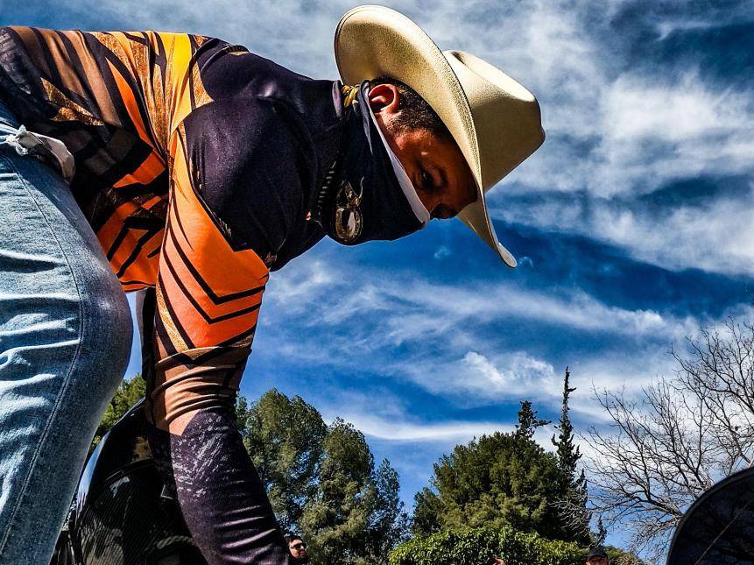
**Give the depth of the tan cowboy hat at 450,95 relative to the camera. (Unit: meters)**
Maybe 1.43 m.

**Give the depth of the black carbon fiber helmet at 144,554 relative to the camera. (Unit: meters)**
Maybe 1.31 m.

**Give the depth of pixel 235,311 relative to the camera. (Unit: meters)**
Maybe 1.26 m.

